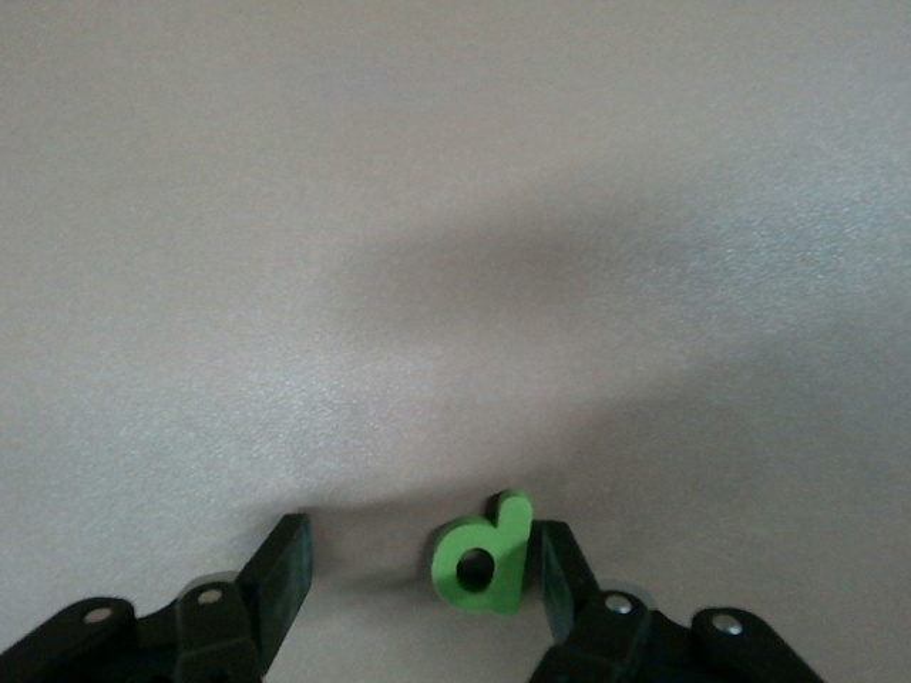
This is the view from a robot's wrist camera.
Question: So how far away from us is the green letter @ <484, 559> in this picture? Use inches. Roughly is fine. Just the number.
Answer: 6

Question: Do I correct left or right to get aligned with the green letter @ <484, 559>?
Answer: right

